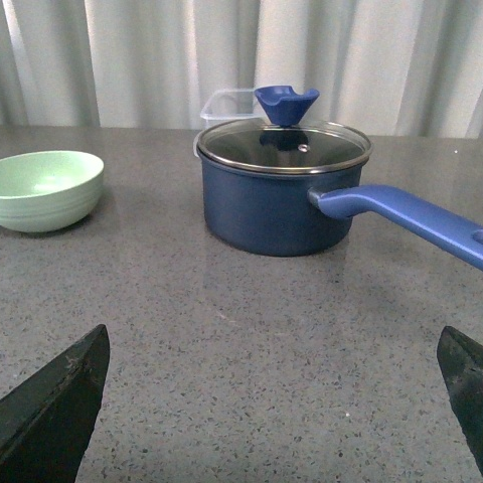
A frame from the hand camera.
Fingertips to the green bowl at pixel 36,205, what's the distance? Roughly is fine. Tell me briefly.
=> About 34 centimetres straight-line.
